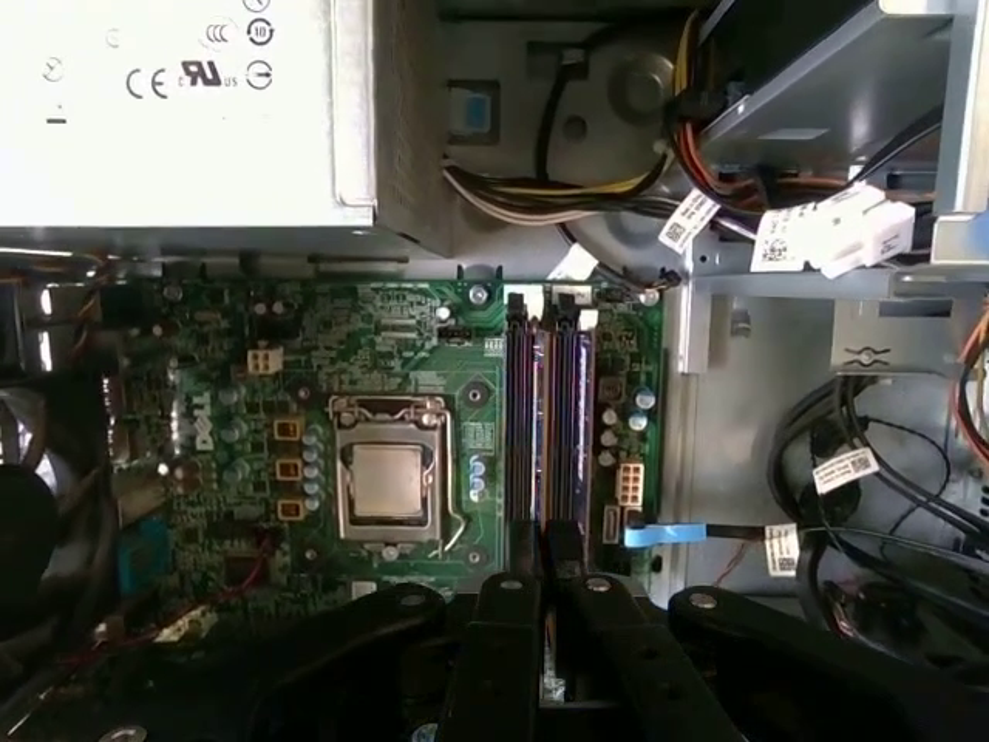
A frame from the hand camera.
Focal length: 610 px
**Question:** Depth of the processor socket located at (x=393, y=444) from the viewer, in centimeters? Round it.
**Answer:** 27 centimeters or so.

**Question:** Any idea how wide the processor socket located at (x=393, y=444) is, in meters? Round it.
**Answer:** Roughly 0.05 meters.

